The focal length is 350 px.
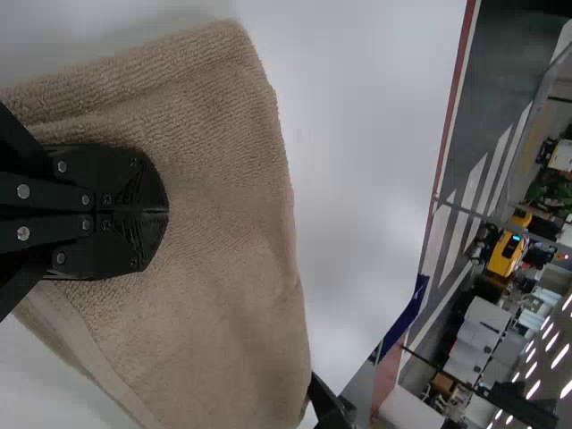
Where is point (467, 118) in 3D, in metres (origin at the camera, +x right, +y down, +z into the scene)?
(1.756, -0.893, 3.355)

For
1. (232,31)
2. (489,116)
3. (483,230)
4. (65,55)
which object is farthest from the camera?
(483,230)

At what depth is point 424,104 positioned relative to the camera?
43.8cm

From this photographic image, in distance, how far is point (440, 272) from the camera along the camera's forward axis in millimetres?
5266

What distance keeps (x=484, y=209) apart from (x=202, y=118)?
6.696m

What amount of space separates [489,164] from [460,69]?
2.560 meters

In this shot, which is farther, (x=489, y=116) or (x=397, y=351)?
(x=397, y=351)

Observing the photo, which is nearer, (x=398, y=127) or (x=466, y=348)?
(x=398, y=127)

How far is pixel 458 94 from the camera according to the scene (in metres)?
2.925

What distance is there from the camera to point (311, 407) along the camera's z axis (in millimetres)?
584

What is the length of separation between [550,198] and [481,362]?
4.688m

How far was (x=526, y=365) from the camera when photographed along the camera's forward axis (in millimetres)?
7408

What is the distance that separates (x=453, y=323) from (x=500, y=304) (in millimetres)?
1156

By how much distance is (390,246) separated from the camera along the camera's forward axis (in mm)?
559

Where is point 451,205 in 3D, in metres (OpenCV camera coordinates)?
(1.600, -0.057, 3.362)

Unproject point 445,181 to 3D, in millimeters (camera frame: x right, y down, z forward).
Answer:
(1658, -303, 3622)

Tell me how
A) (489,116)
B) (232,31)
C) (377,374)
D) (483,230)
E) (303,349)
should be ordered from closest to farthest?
(232,31), (303,349), (489,116), (377,374), (483,230)

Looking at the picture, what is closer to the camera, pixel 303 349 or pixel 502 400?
pixel 303 349

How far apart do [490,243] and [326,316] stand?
24.019 ft

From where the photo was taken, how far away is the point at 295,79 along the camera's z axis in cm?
26.0

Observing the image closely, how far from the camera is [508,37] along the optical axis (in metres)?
3.306

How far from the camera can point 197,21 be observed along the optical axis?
190 mm

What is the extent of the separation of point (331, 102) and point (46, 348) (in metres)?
0.268
